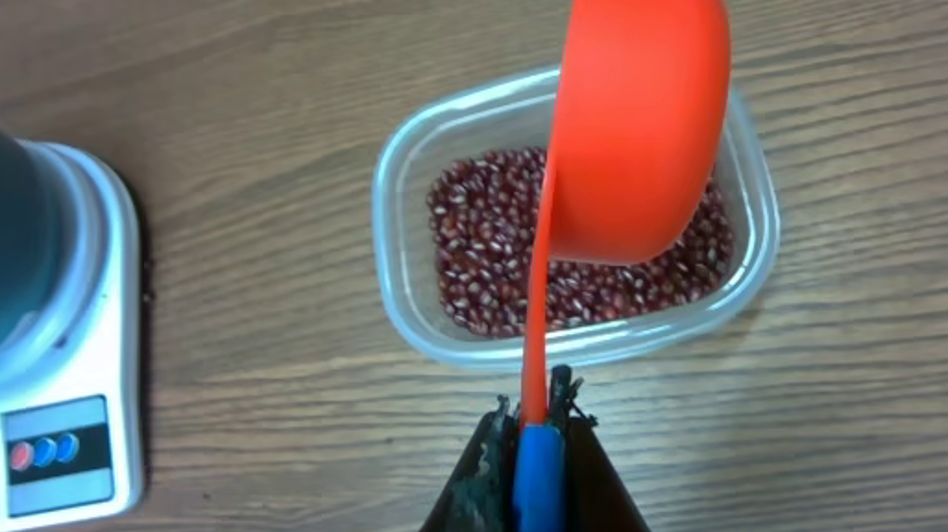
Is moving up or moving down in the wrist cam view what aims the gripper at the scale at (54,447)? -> down
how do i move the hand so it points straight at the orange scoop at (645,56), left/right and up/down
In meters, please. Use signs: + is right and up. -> 0.016, 0.055
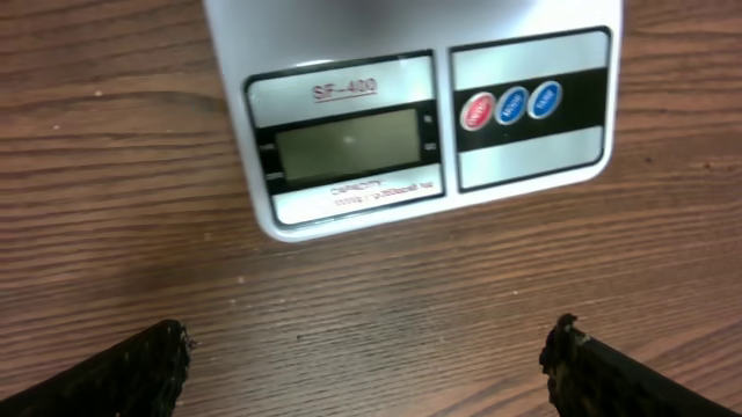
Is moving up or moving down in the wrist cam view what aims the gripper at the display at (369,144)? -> up
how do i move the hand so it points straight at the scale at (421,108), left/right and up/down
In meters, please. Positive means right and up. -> 0.019, 0.044
